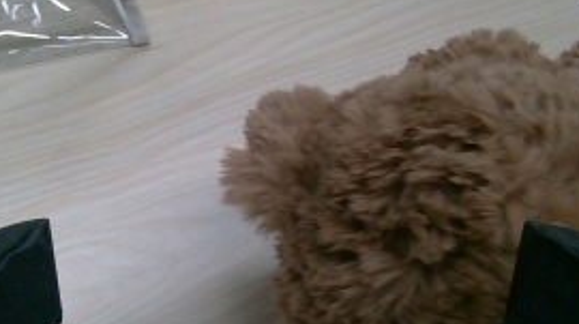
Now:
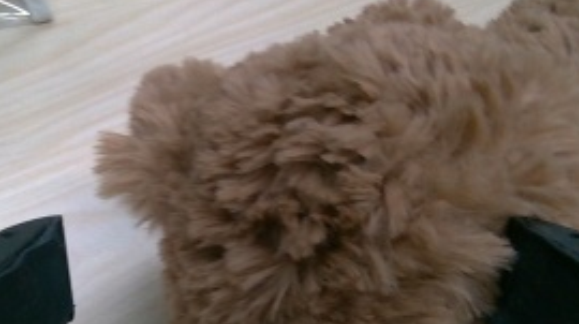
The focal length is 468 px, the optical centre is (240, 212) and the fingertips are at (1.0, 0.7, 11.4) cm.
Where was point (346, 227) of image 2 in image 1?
[474, 238]
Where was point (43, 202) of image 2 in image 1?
[146, 207]
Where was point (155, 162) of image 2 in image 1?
[280, 176]
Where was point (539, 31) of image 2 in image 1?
out of view
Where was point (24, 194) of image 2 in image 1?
[130, 199]
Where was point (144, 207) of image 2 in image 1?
[264, 214]
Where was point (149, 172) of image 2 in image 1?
[274, 185]
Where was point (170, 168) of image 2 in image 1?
[292, 182]
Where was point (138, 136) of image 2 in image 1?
[261, 153]
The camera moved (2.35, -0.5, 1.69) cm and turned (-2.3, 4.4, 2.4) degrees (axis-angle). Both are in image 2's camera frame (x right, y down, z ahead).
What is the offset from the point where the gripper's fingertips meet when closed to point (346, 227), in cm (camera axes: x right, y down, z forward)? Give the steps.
Match in image 1: (474, 238)
Lens distortion: small
Without the rotation = (474, 238) rotated by (2.3, -4.4, -2.4) degrees = (431, 210)
Shift in x = 431 - 346 = 85 px
Pixels from centre = 431 - 240 = 191 px
Depth = (focal length * move right - pixels from centre * move ahead) / shift = (468 * 2.35 - 191 * 1.69) / 85 = (1099.8 - 322.79) / 85 = 777.01 / 85 = 9.1 cm
Right of the camera = (x - centre x) * depth / focal length = (346 - 240) * 9.1 / 468 = 2.1 cm
Down from the camera = (y - centre y) * depth / focal length = (227 - 212) * 9.1 / 468 = 0.3 cm
Offset = (right, down, depth) - fingertips = (2.1, 0.3, 9.1) - (1.0, 0.7, 11.4) = (1.1, -0.4, -2.3) cm
Between the fingers? maybe
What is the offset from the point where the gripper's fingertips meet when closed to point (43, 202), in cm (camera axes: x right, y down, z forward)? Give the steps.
Match in image 1: (146, 207)
Lens distortion: small
Without the rotation = (146, 207) rotated by (2.3, -4.4, -2.4) degrees = (107, 193)
Shift in x = 107 - 43 = 64 px
Pixels from centre = 107 - 240 = -133 px
Depth = (focal length * move right - pixels from centre * move ahead) / shift = (468 * 2.35 - (-133) * 1.69) / 64 = (1099.8 - (-224.77)) / 64 = 1324.57 / 64 = 20.7 cm
Right of the camera = (x - centre x) * depth / focal length = (43 - 240) * 20.7 / 468 = -8.7 cm
Down from the camera = (y - centre y) * depth / focal length = (202 - 212) * 20.7 / 468 = -0.4 cm
Offset = (right, down, depth) - fingertips = (-8.7, -0.4, 20.7) - (1.0, 0.7, 11.4) = (-9.7, -1.1, 9.3) cm
Between the fingers? no
